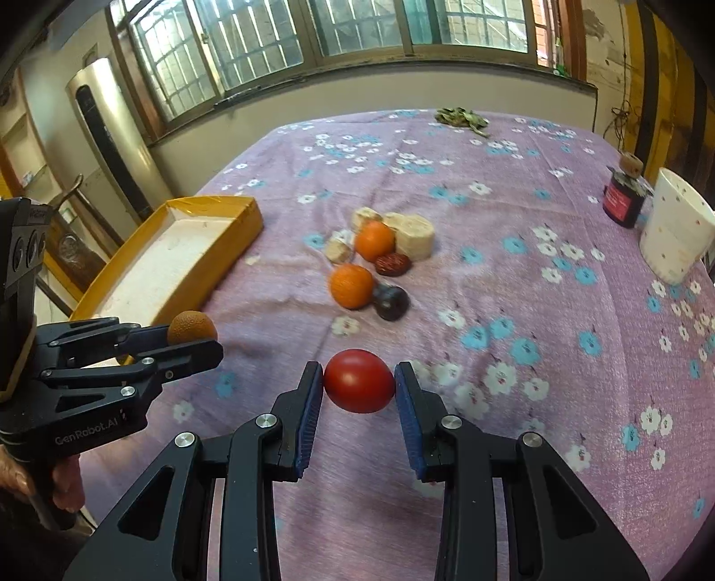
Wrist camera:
1. What is the Euclidean distance between the dark fruit at pixel (391, 301) and the red tomato at pixel (358, 382)?
(A) 9.7 centimeters
(B) 20.0 centimeters
A
2. Please report the distance between the lens and the dark fruit at pixel (391, 301).
(A) 19.6 centimeters
(B) 13.1 centimeters
(C) 8.7 centimeters
A
3. would the dark fruit at pixel (391, 301) be more than 1.3 centimeters across
(A) Yes
(B) No
A
